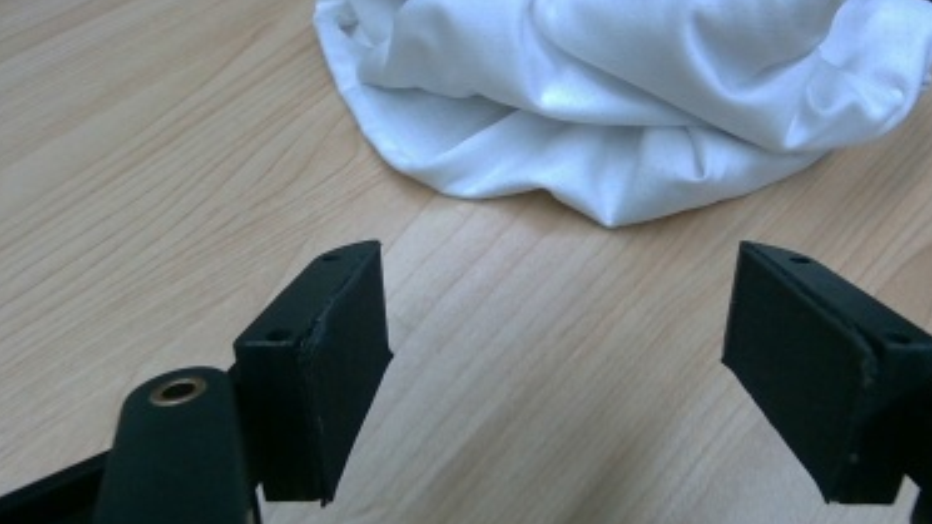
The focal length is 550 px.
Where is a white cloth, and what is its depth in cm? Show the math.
Location: (640, 94)
Endpoints: (346, 100), (913, 100)
Apparent size = 913 - 346 = 567 px
Physical size ~ 17.0 cm
Depth = focal length * physical size / apparent size = 550 * 17.0 / 567 = 16.5 cm
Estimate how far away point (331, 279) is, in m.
0.086
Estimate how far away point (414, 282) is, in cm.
15.2
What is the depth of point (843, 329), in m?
0.073
